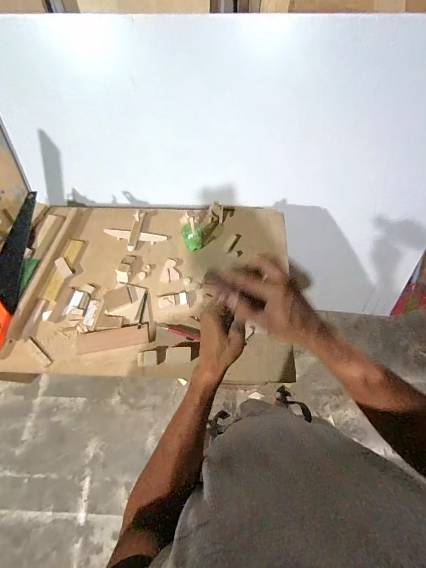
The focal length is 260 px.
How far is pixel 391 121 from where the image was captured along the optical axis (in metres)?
1.03

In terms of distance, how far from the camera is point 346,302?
1.46 metres

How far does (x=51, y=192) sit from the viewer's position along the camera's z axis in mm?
1233

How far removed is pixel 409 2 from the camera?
949mm

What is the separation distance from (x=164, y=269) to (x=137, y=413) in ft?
3.08

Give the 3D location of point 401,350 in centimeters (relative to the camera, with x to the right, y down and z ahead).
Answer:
(100.6, 35.3, 140.3)

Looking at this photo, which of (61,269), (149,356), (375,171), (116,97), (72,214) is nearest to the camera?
(149,356)

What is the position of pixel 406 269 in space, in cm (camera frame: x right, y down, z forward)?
(97.9, -7.2, 133.0)

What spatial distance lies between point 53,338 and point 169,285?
1.133 feet

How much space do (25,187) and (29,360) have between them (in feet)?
3.03

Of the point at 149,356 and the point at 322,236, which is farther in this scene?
the point at 322,236

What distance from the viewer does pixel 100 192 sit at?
1.25 m

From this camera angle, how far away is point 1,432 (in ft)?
4.43

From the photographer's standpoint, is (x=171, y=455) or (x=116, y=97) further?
(x=116, y=97)

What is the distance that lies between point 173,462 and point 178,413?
0.194 ft

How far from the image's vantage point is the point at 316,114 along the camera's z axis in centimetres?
109.3

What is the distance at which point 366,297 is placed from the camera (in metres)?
1.44

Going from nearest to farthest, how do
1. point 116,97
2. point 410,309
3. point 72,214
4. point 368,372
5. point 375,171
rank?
1. point 368,372
2. point 72,214
3. point 116,97
4. point 375,171
5. point 410,309

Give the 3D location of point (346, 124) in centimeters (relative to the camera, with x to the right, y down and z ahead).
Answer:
(54.4, -65.2, 107.4)

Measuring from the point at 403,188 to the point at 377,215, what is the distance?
0.14 metres

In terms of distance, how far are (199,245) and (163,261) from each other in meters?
0.12

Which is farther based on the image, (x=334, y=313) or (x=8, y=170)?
(x=334, y=313)

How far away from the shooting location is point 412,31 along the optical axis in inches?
33.84
